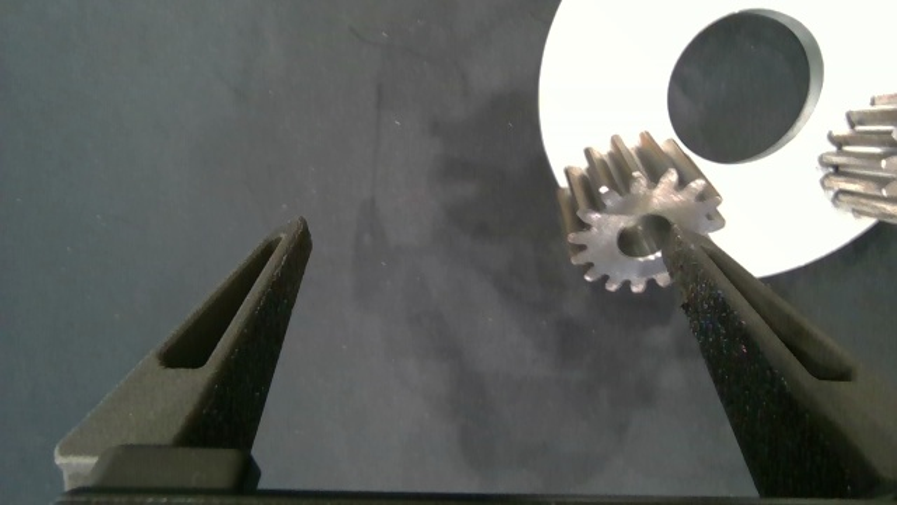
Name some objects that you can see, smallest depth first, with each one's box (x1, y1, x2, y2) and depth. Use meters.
1. silver metal gear: [558, 132, 725, 293], 0.123 m
2. silver metal gear: [819, 94, 897, 224], 0.151 m
3. white ring plate: [540, 0, 897, 276], 0.161 m

